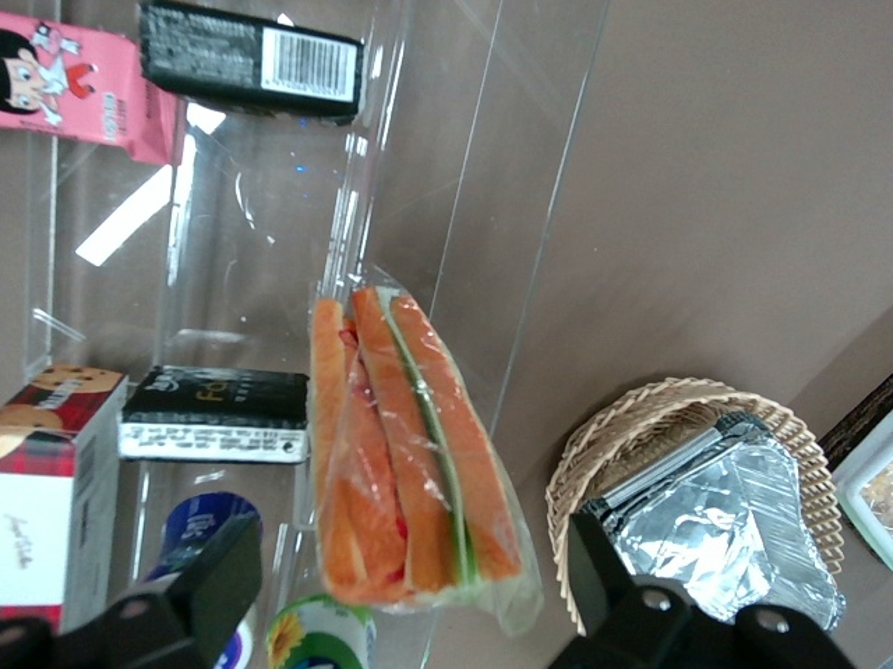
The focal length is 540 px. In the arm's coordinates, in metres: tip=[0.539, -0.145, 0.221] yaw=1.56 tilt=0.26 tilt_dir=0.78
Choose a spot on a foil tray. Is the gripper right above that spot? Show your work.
Foil tray: pixel (719, 508)
Spot straight below the gripper: (418, 519)
Gap right in the image ≈ 0.255 m
Gap up in the image ≈ -0.165 m (measured in the arm's xy plane; from this camera angle, the point appears above the landing spot)
Image right, in the arm's axes = (cos(yaw), sin(yaw)) = (cos(1.56), sin(1.56)) = (0.011, 1.000)
Image up, in the arm's axes = (-sin(yaw), cos(yaw)) = (-1.000, 0.011)
Move = gap right · image right + gap up · image up = 0.255 · (0.011, 1.000) + (-0.165) · (-1.000, 0.011) = (0.168, 0.253) m
Target = tip + move = (0.539, -0.145) + (0.168, 0.253) = (0.707, 0.108) m
Length of the move = √(0.168² + 0.253²) = 0.304 m
Lined up (within 0.02 m)? 0.304 ≥ 0.02, so no
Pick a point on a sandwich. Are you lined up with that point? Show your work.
Sandwich: pixel (408, 460)
Spot straight below the gripper: (418, 519)
Gap right in the image ≈ -0.001 m
Gap up in the image ≈ 0.017 m
Image right, in the arm's axes = (cos(yaw), sin(yaw)) = (cos(1.56), sin(1.56)) = (0.011, 1.000)
Image up, in the arm's axes = (-sin(yaw), cos(yaw)) = (-1.000, 0.011)
Move = gap right · image right + gap up · image up = -0.001 · (0.011, 1.000) + 0.017 · (-1.000, 0.011) = (-0.017, -0.001) m
Target = tip + move = (0.539, -0.145) + (-0.017, -0.001) = (0.522, -0.146) m
Length of the move = √((-0.017)² + (-0.001)²) = 0.017 m
Lined up (within 0.02 m)? 0.017 < 0.02, so yes
